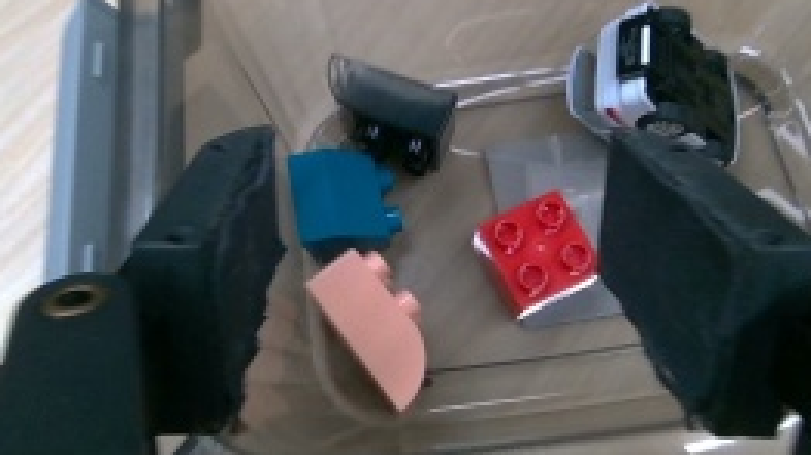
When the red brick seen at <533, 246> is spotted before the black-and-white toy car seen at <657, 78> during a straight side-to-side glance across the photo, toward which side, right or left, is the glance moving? right
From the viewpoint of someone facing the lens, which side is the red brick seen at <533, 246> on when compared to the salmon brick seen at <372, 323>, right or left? left
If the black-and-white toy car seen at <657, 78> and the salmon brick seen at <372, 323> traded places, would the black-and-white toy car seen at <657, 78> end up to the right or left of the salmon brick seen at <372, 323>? left
